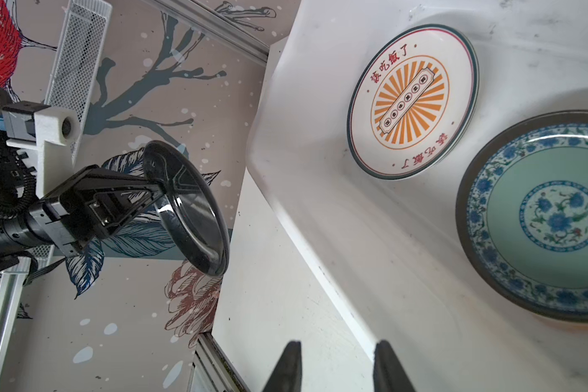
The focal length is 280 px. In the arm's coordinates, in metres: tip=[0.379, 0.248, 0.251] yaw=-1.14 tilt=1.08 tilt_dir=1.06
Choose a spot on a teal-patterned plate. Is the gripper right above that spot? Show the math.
Teal-patterned plate: at (585, 205)
Spot straight below the gripper: (530, 316)
Offset right in the image: about 0.057 m
Offset up in the image: about 0.077 m
Image right, in the arm's axes = (cos(yaw), sin(yaw)) = (cos(-1.14), sin(-1.14)) = (0.418, -0.909)
Image up, in the arm's axes = (-sin(yaw), cos(yaw)) = (0.909, 0.418)
Move = offset right * image right + offset up * image up = 0.057 * (0.418, -0.909) + 0.077 * (0.909, 0.418) = (0.094, -0.020) m
New position = tip + move = (0.379, 0.248) + (0.094, -0.020) = (0.473, 0.228) m
Distance to move = sqrt(0.094^2 + (-0.020)^2) = 0.096 m
Lined up (within 0.02 m)? 0.096 >= 0.02, so no
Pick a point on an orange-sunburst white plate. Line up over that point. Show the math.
Orange-sunburst white plate: at (412, 104)
Spot straight below the gripper: (530, 316)
Offset right in the image: about -0.075 m
Offset up in the image: about 0.224 m
Image right, in the arm's axes = (cos(yaw), sin(yaw)) = (cos(-1.14), sin(-1.14)) = (0.418, -0.909)
Image up, in the arm's axes = (-sin(yaw), cos(yaw)) = (0.909, 0.418)
Move = offset right * image right + offset up * image up = -0.075 * (0.418, -0.909) + 0.224 * (0.909, 0.418) = (0.172, 0.162) m
New position = tip + move = (0.379, 0.248) + (0.172, 0.162) = (0.551, 0.410) m
Distance to move = sqrt(0.172^2 + 0.162^2) = 0.236 m
Lined up to begin with (within 0.02 m)? 0.236 >= 0.02, so no
